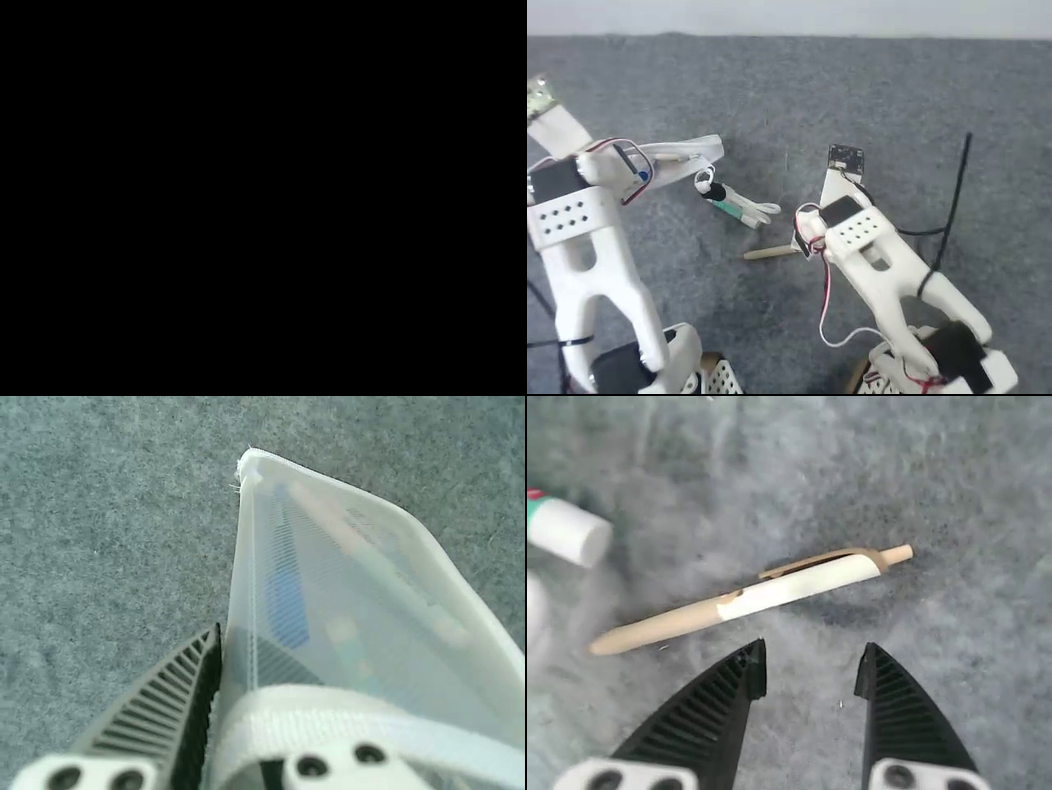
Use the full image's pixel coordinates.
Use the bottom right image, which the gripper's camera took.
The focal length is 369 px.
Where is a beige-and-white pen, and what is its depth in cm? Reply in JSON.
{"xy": [757, 595], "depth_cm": 15.3}
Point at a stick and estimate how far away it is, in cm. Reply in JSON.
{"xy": [563, 532], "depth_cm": 14.7}
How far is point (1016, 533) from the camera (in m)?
0.140
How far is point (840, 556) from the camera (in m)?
0.149
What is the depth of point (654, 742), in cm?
8.6
